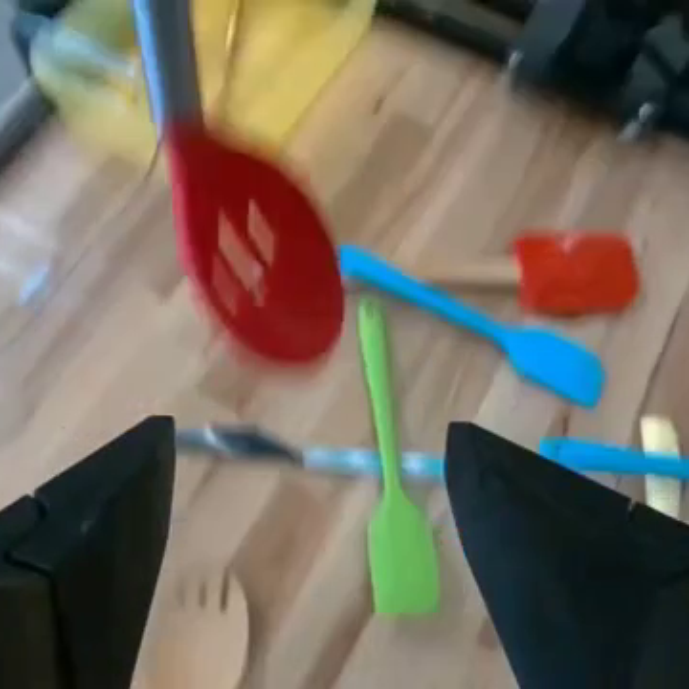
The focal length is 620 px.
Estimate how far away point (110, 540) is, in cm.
7.3
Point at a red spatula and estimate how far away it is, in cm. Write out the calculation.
Pixel: (569, 268)
Edge pixels: (418, 273), (636, 273)
Size in the image = 636 − 418 = 218 px
Actual size ≈ 15.5 cm
Distance from the camera = focal length × actual size ÷ size in the image = 620 × 15.5 ÷ 218 = 44.1 cm
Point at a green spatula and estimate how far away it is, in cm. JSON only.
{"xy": [404, 565], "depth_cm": 35.9}
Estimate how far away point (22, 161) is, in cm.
49.7
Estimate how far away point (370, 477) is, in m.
0.395
